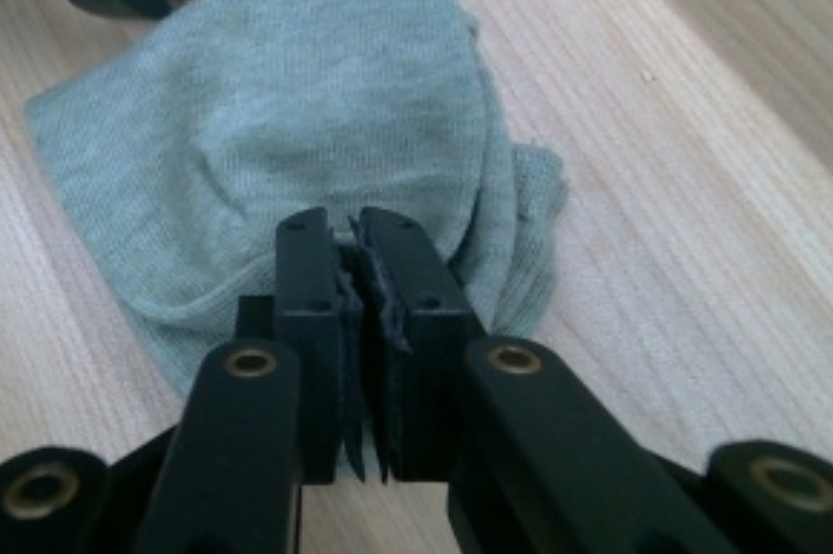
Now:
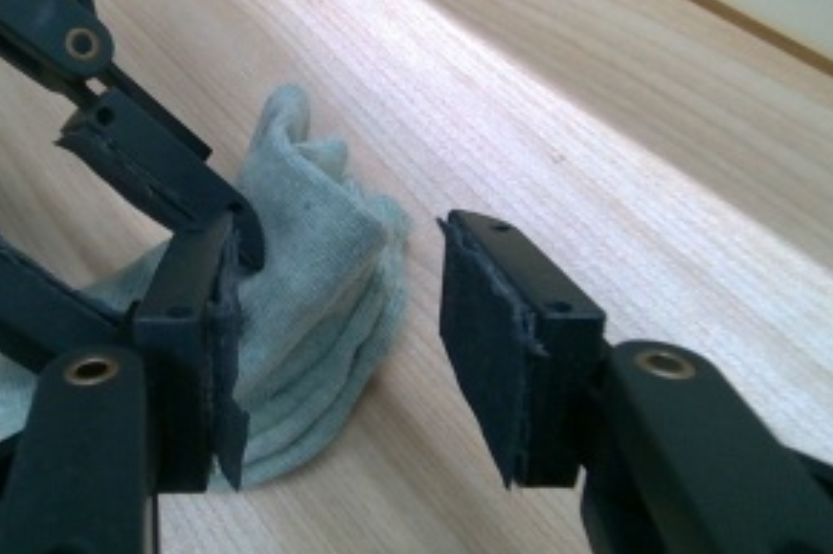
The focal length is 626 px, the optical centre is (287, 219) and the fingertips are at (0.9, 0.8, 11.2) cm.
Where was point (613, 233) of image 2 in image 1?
[688, 176]
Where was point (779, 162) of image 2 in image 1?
out of view
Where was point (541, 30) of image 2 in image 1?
out of view
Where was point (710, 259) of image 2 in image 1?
[787, 225]
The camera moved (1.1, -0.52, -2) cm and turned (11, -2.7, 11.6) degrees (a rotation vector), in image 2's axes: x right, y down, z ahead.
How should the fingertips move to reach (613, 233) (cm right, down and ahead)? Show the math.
Match in image 1: (688, 176)
Lens distortion: small
With the camera's turn undone = (688, 176) rotated by (-11, 2.7, -11.6) degrees = (722, 211)
Shift in x = 722 - 613 = 109 px
Pixels from centre = 722 - 287 = 435 px
Depth = (focal length · move right - pixels from centre · move ahead) / shift = (626 · 1.1 - 435 · (-2)) / 109 = (688.6 - (-870)) / 109 = 1558.6 / 109 = 14.3 cm
Right of the camera = (x - centre x) · depth / focal length = (613 - 287) · 14.3 / 626 = 7.4 cm
Down from the camera = (y - centre y) · depth / focal length = (233 - 219) · 14.3 / 626 = 0.3 cm
Offset = (right, down, depth) - fingertips = (7.4, 0.3, 14.3) - (0.9, 0.8, 11.2) = (6.5, -0.5, 3.1) cm
Would the fingertips close on that exact spot? no
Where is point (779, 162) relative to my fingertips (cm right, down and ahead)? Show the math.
Match in image 1: out of view, so can't triangulate
Estimated depth ≈ 14.0 cm
Right of the camera ≈ 11.2 cm
Down from the camera ≈ -1.3 cm
Offset = (right, down, depth) - fingertips = (11.2, -1.3, 14.0) - (0.9, 0.8, 11.2) = (10.3, -2.1, 2.8) cm
Would the fingertips close on that exact spot? no
